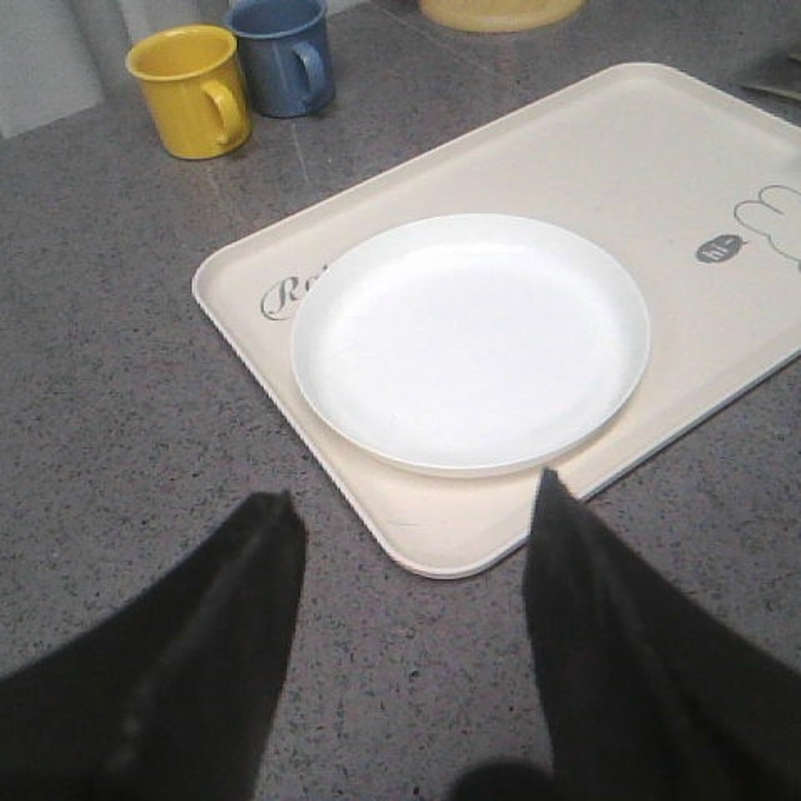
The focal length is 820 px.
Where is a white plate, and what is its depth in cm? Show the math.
Position in the image: (468, 342)
Edges: (292, 345), (648, 345)
Size in the image = 648 − 292 = 356 px
True size ≈ 18.0 cm
Distance = focal length × true size ÷ size in the image = 820 × 18.0 ÷ 356 = 41.5 cm
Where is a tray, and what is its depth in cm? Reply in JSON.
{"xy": [756, 234], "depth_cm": 47.5}
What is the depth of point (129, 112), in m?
0.654
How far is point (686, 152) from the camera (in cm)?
53.7
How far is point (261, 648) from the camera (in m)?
0.101
